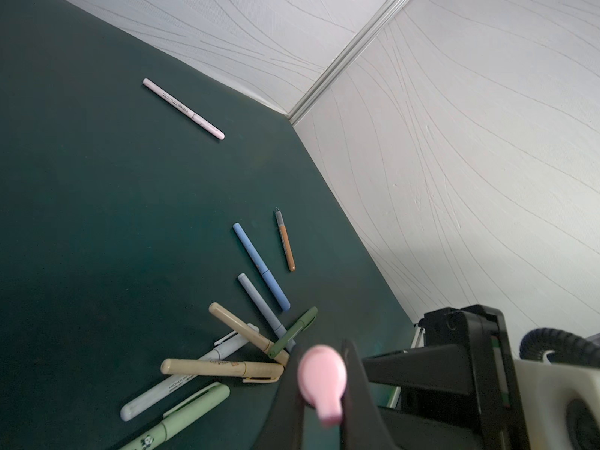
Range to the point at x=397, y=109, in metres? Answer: about 0.697 m
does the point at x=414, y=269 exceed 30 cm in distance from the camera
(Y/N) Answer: Y
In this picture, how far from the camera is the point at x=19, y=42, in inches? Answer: about 11.6 in
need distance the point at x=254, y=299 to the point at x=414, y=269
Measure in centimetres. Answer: about 52.4 cm
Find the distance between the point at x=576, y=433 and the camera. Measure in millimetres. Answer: about 69 mm
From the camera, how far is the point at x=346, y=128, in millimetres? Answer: about 783 mm
